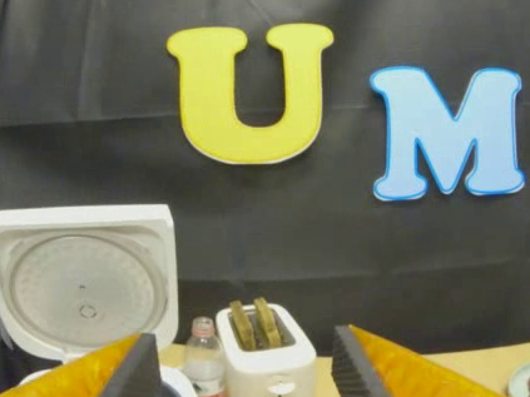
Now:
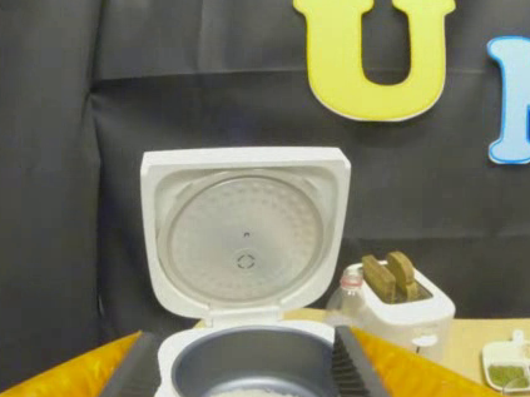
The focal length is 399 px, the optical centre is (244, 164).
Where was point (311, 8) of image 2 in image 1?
[184, 50]
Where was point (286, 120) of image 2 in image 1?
[164, 165]
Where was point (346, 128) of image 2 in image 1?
[223, 171]
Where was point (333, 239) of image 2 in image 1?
[170, 293]
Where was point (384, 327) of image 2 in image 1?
[238, 375]
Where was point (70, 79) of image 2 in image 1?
out of view
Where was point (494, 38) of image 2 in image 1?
[378, 69]
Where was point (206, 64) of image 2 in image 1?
[84, 111]
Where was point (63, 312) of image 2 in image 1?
out of view
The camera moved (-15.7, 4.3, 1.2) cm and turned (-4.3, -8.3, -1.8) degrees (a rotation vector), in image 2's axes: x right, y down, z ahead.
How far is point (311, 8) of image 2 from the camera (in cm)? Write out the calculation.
In image 1: (184, 50)
Lens distortion: too large to triangulate
Depth by eye ≈ 87.6 cm
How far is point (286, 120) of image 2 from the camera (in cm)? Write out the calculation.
In image 1: (164, 165)
Lens distortion: too large to triangulate
Depth by eye ≈ 92.3 cm
